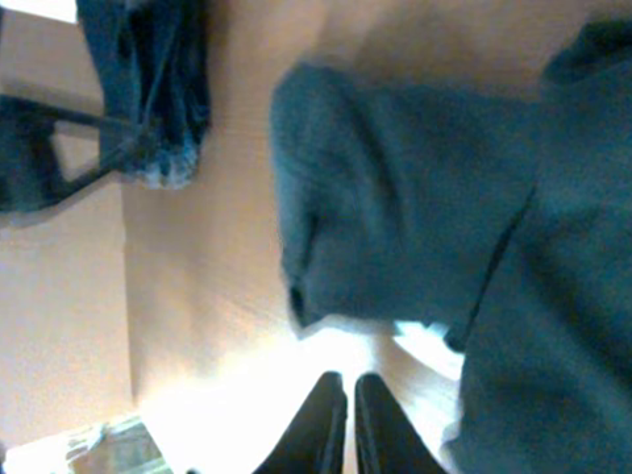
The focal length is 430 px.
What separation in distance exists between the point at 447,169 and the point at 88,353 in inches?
35.47

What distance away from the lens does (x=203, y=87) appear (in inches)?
20.05

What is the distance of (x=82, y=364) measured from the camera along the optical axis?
2.919 ft

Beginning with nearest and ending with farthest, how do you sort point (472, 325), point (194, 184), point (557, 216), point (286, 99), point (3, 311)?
1. point (557, 216)
2. point (472, 325)
3. point (286, 99)
4. point (194, 184)
5. point (3, 311)

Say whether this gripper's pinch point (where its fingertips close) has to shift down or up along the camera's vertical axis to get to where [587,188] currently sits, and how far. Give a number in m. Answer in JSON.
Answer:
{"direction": "up", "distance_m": 0.054}

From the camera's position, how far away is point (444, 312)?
8.77 inches

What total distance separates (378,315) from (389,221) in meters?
0.056

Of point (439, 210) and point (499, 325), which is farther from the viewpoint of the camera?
point (439, 210)

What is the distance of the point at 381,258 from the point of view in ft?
0.790

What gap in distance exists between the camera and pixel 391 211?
0.763ft

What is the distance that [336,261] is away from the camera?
0.266 m

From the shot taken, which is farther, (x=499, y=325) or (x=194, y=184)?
(x=194, y=184)

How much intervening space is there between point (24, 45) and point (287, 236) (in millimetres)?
720

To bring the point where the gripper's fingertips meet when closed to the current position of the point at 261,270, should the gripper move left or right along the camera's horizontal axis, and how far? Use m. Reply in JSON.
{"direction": "left", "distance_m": 0.063}

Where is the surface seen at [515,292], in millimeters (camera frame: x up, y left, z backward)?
(-26, -91, -189)

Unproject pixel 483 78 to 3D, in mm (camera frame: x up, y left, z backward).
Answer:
(89, -94, -231)

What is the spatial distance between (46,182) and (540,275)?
25.2cm

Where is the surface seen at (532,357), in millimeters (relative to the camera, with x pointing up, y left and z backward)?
(-53, -96, -181)

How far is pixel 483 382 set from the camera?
200mm

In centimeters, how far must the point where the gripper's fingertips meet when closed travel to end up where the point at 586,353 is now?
12.5

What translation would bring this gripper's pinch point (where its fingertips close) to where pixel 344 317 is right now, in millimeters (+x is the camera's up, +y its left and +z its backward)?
(-16, -11, -171)

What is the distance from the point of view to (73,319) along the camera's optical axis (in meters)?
0.868

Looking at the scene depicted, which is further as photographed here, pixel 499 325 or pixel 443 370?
pixel 443 370

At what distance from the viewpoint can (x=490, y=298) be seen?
0.200m

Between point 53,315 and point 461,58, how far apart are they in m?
0.877

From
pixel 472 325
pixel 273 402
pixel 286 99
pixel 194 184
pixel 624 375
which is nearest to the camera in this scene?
pixel 624 375

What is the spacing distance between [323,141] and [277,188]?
0.166 ft
